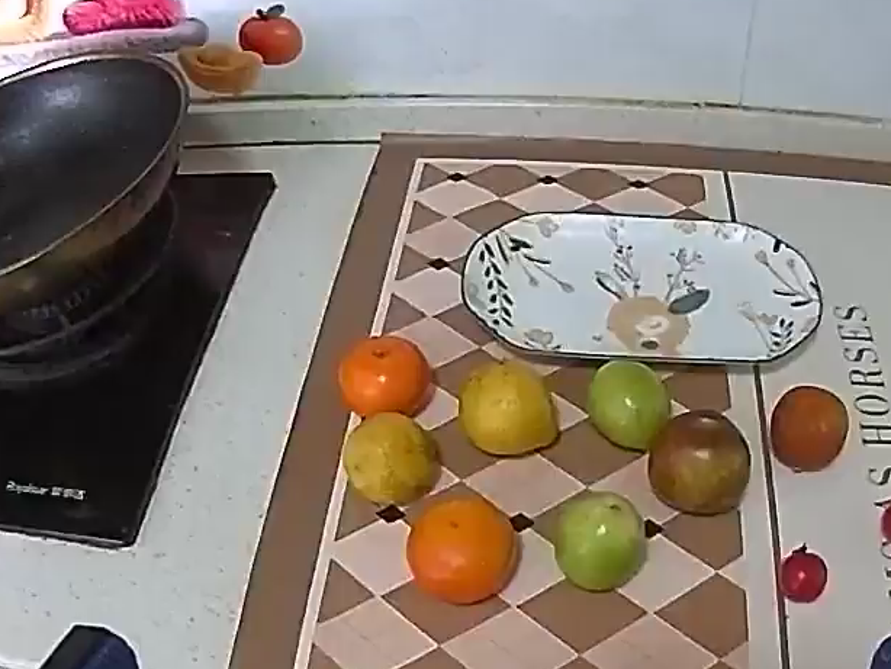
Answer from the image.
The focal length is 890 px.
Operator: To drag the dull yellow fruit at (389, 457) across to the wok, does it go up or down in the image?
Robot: up
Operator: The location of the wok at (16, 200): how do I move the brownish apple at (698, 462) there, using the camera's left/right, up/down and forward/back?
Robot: left by 55 cm, then up by 21 cm, then forward by 15 cm
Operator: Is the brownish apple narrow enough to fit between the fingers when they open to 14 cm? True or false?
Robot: true
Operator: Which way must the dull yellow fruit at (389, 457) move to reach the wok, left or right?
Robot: left
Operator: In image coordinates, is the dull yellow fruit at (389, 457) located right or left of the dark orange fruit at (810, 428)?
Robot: left
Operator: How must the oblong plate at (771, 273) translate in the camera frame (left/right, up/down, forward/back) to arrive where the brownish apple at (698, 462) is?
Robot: left by 10 cm, then down by 13 cm, then back by 15 cm
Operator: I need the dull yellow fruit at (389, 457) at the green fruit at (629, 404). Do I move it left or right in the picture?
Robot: right
